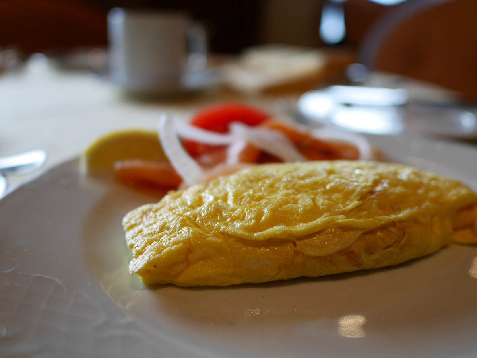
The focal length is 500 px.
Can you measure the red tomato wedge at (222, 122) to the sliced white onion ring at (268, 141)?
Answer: 4.9 cm
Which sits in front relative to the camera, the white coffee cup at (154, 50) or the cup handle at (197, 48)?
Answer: the white coffee cup
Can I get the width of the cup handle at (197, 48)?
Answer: 2.2 cm
